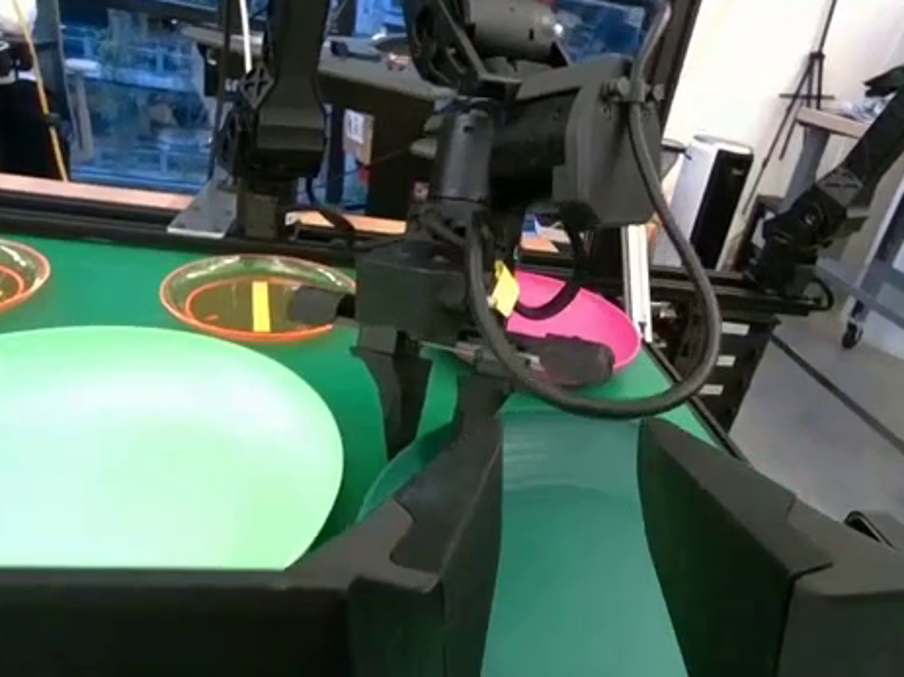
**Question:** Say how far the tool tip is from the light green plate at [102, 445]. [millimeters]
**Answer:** 302

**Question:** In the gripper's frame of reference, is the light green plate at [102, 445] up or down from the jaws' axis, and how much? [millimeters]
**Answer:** 106 down

